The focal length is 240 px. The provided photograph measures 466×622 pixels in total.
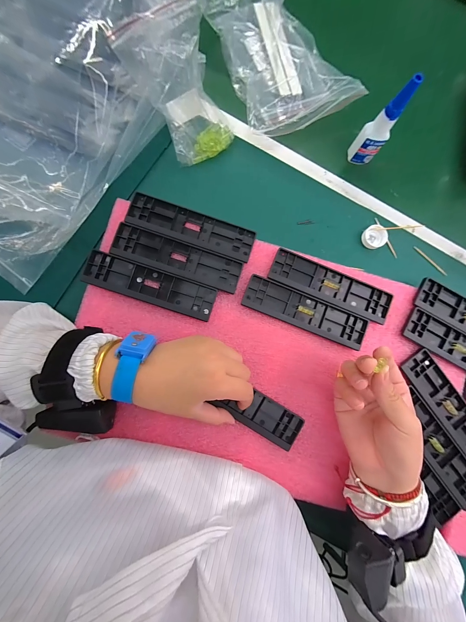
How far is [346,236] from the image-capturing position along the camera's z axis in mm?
346

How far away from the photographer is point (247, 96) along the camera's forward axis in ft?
1.163

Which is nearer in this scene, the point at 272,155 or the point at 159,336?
the point at 159,336

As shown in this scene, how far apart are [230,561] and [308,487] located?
0.453 ft

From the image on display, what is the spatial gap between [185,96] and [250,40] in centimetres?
16.5

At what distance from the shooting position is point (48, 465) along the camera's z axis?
20.2 centimetres

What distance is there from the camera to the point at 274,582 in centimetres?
18.9

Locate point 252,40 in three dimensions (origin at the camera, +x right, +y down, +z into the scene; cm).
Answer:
(3.0, -40.4, 37.4)

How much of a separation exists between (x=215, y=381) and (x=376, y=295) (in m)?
0.236

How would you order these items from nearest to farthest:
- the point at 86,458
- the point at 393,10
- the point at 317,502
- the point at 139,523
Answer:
the point at 139,523 → the point at 86,458 → the point at 317,502 → the point at 393,10

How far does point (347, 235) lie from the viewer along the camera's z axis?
0.346 m

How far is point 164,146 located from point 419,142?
16.59 inches

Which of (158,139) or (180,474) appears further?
(158,139)

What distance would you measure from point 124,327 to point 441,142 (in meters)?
0.564

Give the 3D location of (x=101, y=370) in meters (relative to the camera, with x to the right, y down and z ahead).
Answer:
(-0.121, 0.055, 0.224)

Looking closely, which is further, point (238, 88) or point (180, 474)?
point (238, 88)

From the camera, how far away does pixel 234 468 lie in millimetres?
254

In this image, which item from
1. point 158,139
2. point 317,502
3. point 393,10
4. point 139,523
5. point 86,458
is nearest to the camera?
point 139,523

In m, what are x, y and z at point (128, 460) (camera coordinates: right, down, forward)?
(-0.105, 0.151, 0.241)

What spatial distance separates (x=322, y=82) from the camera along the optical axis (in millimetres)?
333

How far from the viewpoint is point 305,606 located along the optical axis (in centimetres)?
18.8

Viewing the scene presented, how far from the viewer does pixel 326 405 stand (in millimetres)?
301

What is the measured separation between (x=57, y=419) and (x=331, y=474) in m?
0.317
